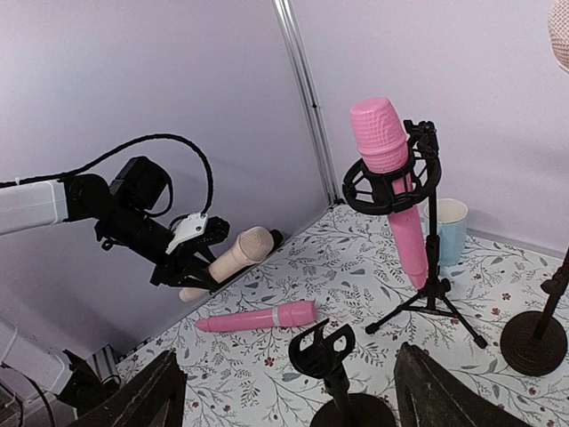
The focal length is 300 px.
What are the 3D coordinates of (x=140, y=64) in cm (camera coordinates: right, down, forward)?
(-28.5, -29.0, 50.3)

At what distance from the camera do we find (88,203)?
13.32 inches

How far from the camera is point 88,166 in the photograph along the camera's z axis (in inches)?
18.32

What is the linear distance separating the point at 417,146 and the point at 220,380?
0.446 meters

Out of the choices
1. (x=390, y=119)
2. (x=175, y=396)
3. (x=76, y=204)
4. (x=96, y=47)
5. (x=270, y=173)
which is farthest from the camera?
(x=270, y=173)

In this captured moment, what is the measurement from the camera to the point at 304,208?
0.865 meters

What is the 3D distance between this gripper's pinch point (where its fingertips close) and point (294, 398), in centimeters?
36.0

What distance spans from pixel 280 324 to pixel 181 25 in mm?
623

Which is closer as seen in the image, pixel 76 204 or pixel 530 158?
pixel 76 204

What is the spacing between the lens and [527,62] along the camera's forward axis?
0.348 meters

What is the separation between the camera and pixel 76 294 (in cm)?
50.7

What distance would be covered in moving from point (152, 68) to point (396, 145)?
512mm

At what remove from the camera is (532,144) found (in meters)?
0.411

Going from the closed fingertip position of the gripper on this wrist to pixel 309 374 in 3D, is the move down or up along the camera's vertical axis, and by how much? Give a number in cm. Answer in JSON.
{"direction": "down", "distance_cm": 7.5}

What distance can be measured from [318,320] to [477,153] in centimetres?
44.5

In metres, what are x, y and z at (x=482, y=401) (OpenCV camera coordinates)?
(0.048, 0.047, 0.053)

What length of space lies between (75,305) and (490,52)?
93.1 cm

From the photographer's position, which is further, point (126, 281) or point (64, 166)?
point (126, 281)

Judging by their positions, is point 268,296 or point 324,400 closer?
point 324,400

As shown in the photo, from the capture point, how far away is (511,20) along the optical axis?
33.1 cm

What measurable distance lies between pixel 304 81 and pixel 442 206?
0.472m

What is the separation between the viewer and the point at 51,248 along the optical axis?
1.515 feet

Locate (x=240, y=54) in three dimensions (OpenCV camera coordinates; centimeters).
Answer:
(-10.4, -36.5, 63.5)

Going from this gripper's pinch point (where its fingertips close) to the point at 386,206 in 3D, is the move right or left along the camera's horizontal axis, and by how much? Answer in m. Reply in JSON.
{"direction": "right", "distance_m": 0.086}

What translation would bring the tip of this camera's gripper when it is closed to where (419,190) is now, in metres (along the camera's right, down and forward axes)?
(0.112, -0.070, 0.146)

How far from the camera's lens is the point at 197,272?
442 mm

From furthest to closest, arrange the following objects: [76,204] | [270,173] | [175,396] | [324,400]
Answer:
[270,173]
[324,400]
[76,204]
[175,396]
